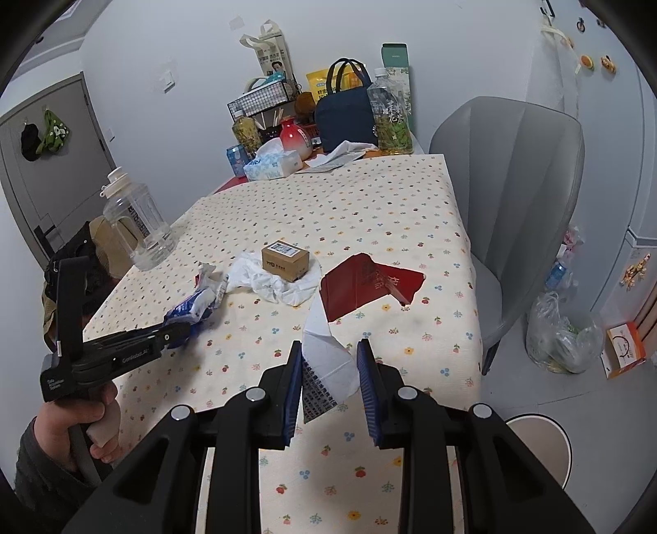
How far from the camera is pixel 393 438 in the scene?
0.215ft

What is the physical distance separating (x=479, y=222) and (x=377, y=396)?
2.288 feet

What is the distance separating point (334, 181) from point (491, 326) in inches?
18.65

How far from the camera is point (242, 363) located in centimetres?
21.9

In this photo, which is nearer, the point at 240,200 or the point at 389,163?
the point at 389,163

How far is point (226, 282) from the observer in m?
0.306

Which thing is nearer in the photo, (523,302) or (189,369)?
(189,369)

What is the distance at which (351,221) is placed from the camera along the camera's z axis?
1.174 ft

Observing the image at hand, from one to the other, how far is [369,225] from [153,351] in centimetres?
29.7

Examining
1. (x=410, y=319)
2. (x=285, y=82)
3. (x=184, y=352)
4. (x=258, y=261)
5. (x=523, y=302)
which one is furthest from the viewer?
(x=285, y=82)

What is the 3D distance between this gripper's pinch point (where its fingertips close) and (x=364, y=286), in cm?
5.0

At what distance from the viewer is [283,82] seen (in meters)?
0.696

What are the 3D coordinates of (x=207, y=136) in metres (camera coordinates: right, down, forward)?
(-0.606, -0.722, 1.004)

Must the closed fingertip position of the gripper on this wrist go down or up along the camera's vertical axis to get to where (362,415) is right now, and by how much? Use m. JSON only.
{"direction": "down", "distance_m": 0.059}

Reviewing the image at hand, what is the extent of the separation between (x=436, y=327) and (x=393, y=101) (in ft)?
1.735

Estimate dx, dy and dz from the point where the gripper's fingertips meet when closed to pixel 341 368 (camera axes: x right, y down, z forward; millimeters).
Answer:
(6, 10, 1)

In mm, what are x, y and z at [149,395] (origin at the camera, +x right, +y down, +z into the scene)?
(-200, 127, 208)

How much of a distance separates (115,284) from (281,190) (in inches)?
23.36

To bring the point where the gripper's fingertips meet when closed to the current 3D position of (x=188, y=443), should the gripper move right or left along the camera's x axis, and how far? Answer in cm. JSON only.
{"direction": "left", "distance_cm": 4.2}

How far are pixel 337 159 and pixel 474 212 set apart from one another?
0.409 m

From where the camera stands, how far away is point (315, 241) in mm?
340

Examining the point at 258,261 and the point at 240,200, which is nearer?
the point at 258,261

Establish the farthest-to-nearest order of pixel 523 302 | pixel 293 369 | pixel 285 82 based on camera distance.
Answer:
1. pixel 285 82
2. pixel 523 302
3. pixel 293 369

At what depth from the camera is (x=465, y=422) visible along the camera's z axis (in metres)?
0.065

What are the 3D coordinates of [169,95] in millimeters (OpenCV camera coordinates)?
(-835, -979, 847)

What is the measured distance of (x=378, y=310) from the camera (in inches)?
8.96

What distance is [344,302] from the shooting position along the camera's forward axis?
157 mm
